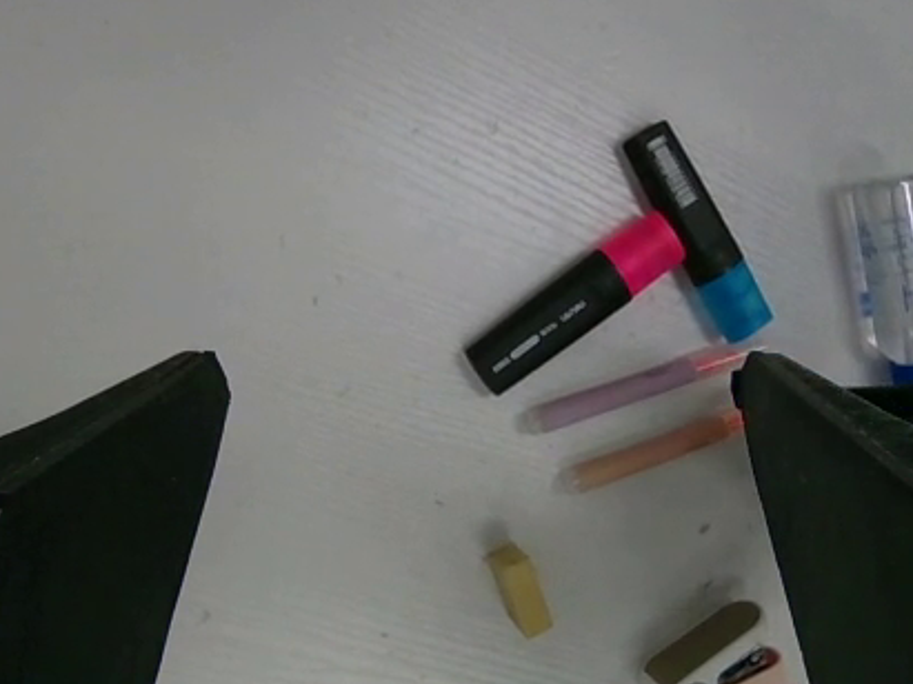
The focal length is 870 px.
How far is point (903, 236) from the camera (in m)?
0.410
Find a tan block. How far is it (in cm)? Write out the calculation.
Position in the image: (514, 589)
Endpoints: (501, 542), (540, 634)
Size in pixels = sqrt((540 - 501)^2 + (634 - 542)^2) = 100 px
Actual size: about 4.0 cm
Depth = focal length * actual size / size in pixels = 870 * 4.0 / 100 = 34.8 cm
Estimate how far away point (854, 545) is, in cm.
10.4
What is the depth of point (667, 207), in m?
0.385
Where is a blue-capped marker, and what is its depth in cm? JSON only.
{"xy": [698, 232], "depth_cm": 38.6}
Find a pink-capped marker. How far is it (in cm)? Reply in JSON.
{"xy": [576, 314], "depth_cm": 36.7}
